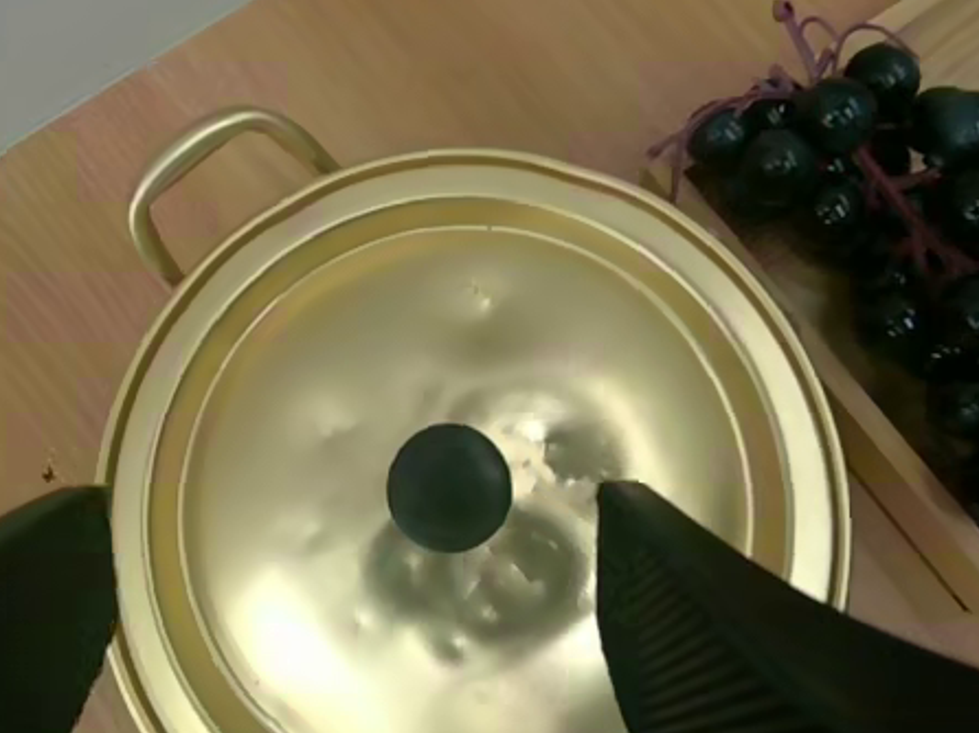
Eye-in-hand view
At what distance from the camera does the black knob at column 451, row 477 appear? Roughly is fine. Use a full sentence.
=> The z-distance from the camera to the black knob at column 451, row 477 is 17 cm.
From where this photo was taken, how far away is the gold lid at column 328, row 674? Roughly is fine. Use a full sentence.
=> Seen from the camera, the gold lid at column 328, row 674 lies at a depth of 19 cm.
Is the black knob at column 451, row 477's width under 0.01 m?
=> nope
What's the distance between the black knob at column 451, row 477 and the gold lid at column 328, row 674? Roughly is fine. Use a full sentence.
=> distance from the black knob at column 451, row 477 to the gold lid at column 328, row 674 is roughly 6 cm
